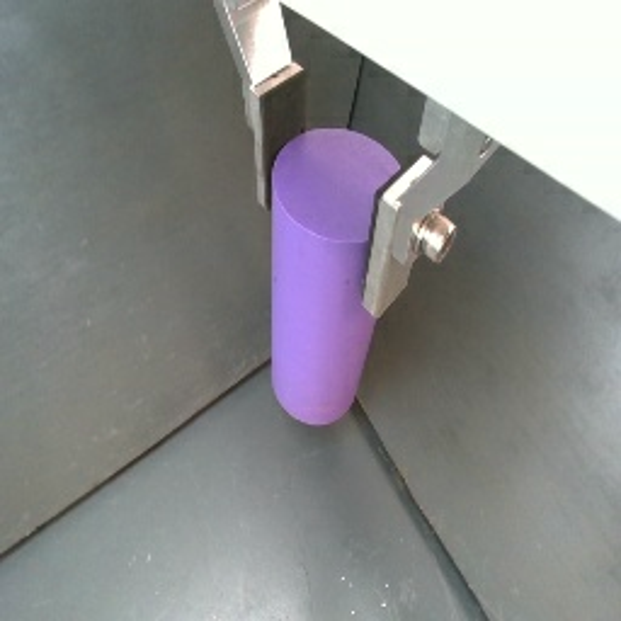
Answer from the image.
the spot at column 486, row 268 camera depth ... 207 millimeters
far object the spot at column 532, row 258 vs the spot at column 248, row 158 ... the spot at column 248, row 158
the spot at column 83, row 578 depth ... 215 millimeters
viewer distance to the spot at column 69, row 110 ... 198 millimeters
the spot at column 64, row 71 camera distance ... 195 millimeters
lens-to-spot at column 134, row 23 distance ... 205 millimeters
